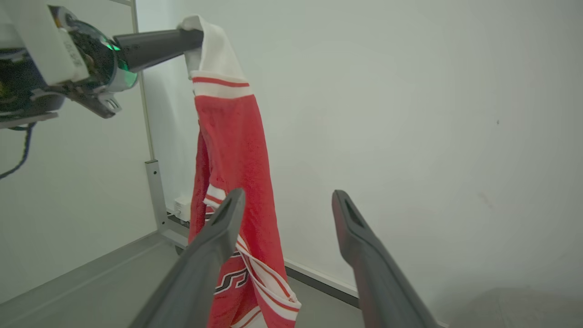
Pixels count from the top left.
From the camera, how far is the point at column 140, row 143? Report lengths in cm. approximately 79.6 cm
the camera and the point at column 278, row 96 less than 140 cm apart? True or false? true
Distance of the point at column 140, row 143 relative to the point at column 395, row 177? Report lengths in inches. approximately 33.6 in
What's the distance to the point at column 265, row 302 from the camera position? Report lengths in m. approximately 0.237 m
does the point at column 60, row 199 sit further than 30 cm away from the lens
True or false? true
